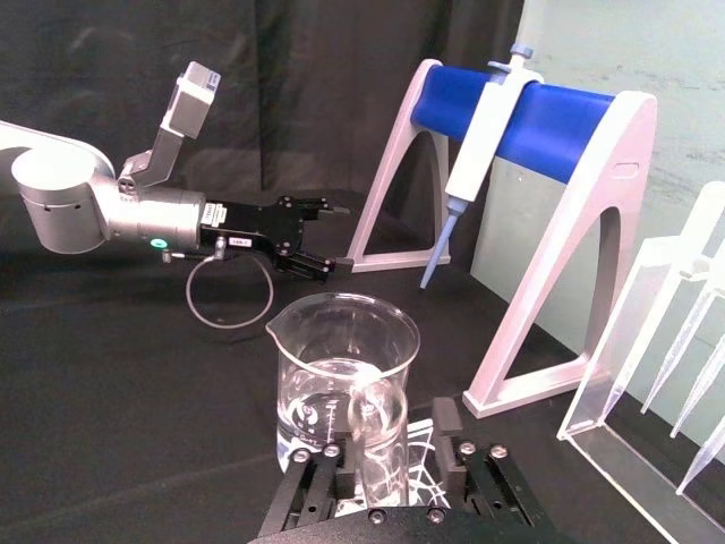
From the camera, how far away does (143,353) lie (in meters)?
0.422

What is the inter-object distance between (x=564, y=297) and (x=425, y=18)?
23.05 inches

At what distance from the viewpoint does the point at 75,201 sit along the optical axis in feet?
1.239

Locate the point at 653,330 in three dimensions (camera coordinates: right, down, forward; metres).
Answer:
(0.213, 0.042, 0.323)

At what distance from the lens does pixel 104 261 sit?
55.9 cm

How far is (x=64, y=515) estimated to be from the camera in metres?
0.285

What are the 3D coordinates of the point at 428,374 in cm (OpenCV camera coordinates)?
(6.8, 10.3, 45.3)

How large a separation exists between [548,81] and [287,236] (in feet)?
2.146

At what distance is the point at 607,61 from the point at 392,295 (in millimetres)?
535

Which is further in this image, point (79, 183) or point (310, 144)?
point (310, 144)

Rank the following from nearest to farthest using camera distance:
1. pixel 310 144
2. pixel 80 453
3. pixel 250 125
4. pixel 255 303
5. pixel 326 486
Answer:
pixel 326 486 → pixel 80 453 → pixel 255 303 → pixel 250 125 → pixel 310 144

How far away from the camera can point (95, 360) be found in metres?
0.407

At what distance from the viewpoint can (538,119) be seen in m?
0.375

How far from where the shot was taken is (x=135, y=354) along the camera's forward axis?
41.9 cm

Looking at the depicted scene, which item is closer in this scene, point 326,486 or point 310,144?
point 326,486

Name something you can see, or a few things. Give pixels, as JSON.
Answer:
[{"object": "beaker", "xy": [341, 380]}, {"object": "tube", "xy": [382, 443]}]

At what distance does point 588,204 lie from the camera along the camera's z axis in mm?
323

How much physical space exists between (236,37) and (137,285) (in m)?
0.452
